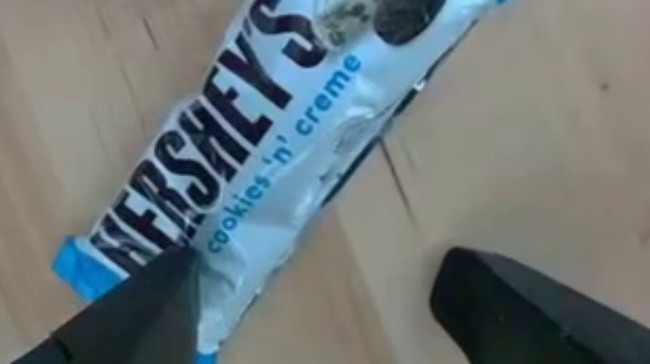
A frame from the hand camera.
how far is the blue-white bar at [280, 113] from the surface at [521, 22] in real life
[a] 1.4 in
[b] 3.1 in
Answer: [a]
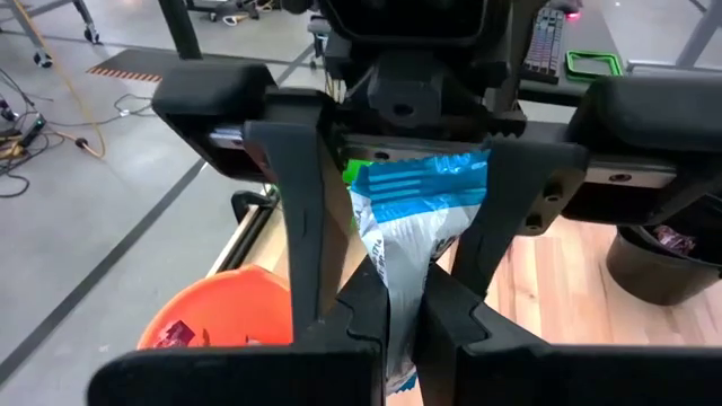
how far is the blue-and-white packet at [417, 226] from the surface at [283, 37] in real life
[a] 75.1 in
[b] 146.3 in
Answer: [b]
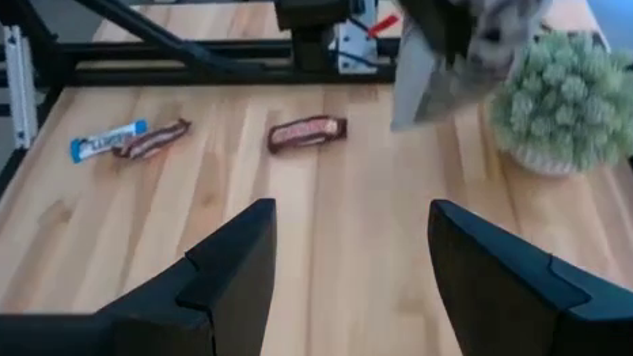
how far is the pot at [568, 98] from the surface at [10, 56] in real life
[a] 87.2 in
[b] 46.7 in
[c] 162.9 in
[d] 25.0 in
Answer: [d]
